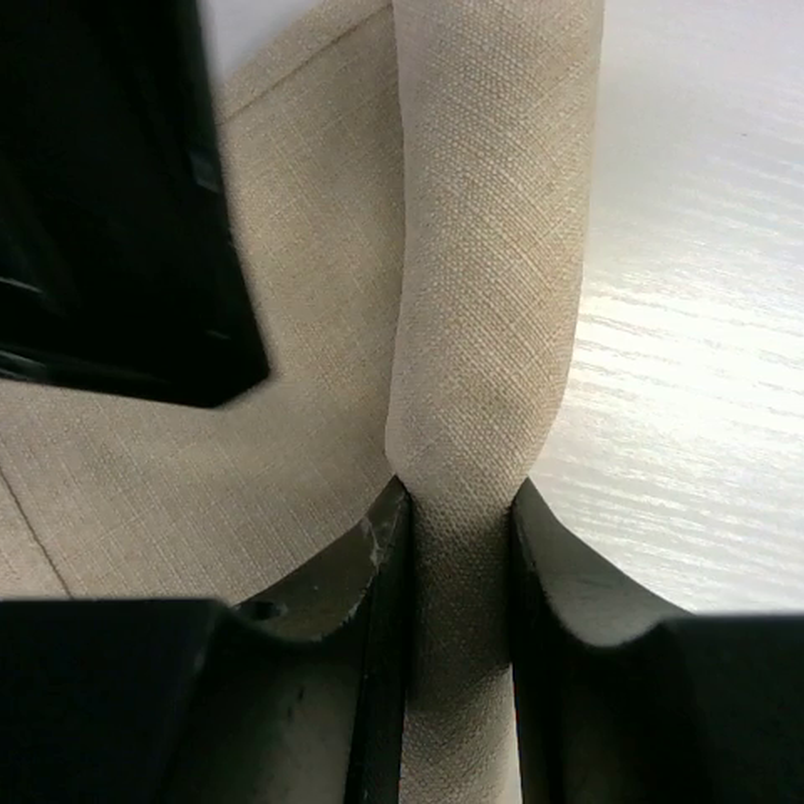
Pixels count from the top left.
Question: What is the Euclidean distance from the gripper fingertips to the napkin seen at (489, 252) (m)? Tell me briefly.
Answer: The napkin seen at (489, 252) sits 0.053 metres from the gripper's fingertips.

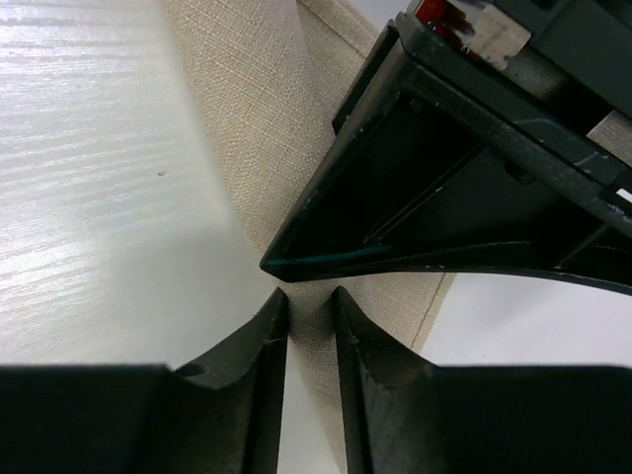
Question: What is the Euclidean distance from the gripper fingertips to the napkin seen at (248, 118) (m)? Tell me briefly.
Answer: The napkin seen at (248, 118) sits 0.067 metres from the gripper's fingertips.

